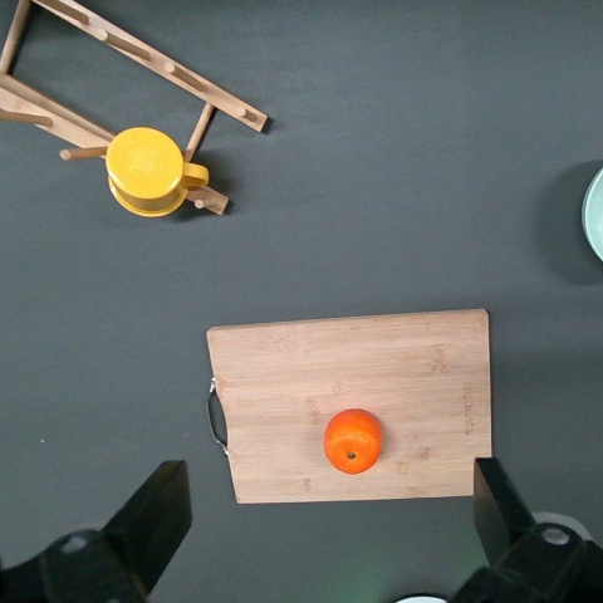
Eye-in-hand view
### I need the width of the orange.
2.6 inches.

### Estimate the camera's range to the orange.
21.3 inches.

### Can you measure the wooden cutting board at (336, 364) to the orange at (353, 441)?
3.6 inches.

